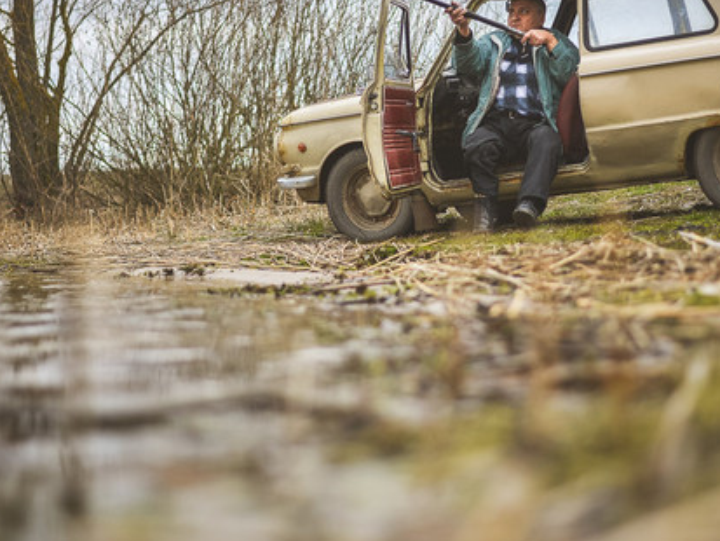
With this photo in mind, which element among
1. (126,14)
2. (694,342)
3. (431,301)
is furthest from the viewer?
(126,14)

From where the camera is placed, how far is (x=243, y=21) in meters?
11.4

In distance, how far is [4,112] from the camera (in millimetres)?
13284

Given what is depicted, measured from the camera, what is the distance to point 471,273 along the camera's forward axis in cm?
357

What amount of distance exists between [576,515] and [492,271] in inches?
98.7

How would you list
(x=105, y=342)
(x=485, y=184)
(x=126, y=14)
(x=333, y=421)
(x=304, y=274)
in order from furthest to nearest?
(x=126, y=14) → (x=485, y=184) → (x=304, y=274) → (x=105, y=342) → (x=333, y=421)

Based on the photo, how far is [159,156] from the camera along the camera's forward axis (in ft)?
38.7

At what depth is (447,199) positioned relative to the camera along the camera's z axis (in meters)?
7.07

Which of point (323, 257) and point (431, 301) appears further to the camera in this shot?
point (323, 257)

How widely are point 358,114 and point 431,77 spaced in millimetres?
683

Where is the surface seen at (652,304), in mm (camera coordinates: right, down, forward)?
(794, 92, 2465)

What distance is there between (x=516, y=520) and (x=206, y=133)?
11.1 meters

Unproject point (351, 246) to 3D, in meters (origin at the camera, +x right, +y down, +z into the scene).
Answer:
(-0.06, -0.18, 6.85)

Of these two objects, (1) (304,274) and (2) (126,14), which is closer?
(1) (304,274)

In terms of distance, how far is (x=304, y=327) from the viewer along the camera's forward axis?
108 inches

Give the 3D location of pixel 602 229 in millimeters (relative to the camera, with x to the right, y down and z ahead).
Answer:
(1520, -257, 5691)

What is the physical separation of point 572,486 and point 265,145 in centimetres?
1078

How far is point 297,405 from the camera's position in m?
1.60

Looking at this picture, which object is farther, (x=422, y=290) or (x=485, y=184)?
(x=485, y=184)

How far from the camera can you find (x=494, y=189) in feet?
21.6

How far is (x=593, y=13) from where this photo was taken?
245 inches

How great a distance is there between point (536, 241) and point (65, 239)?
5.87 meters

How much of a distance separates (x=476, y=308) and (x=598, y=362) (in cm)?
105
